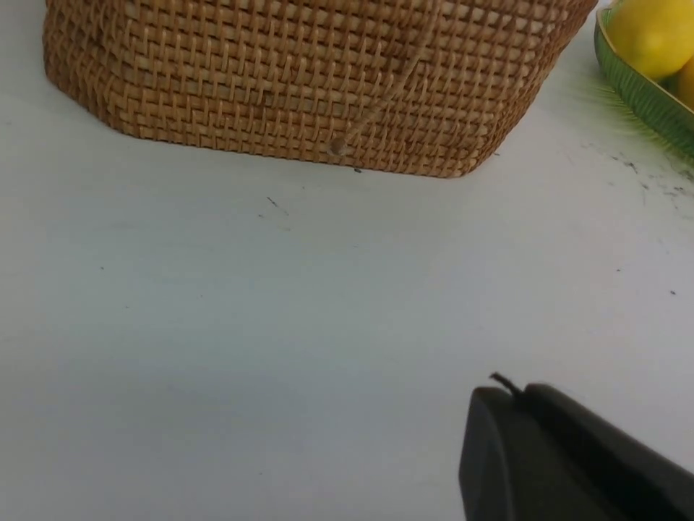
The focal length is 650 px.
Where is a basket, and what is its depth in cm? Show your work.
Pixel: (387, 85)
Endpoints: (59, 88), (538, 88)
Size in pixels = 538 − 59 = 479 px
Actual size ≈ 23.1 cm
Distance = focal length × actual size / size in pixels = 650 × 23.1 / 479 = 31.3 cm
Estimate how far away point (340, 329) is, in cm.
26.5
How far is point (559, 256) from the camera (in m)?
0.35
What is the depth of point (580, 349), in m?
0.30
